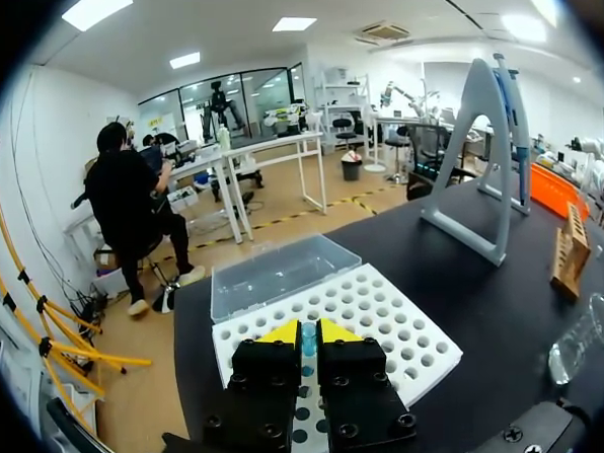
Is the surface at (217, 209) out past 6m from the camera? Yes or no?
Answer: no
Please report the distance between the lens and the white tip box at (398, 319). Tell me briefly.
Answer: Approximately 0.12m.
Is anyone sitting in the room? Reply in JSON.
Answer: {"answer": "yes"}
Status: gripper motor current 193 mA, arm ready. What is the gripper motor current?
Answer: 193 mA
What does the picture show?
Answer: A gripper reaches over a white rack with holes on a dark table in a bright lab-like room.
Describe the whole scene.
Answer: A gripper is held over a white rack full of round holes, which has a clear lid and sits on a dark table. A grey stand, a wooden rack and a clear container are on the right side of the table. Behind it is a bright room with white desks, shelves, and a person in black sitting on the left.
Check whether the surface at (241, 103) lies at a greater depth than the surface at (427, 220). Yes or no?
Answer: yes
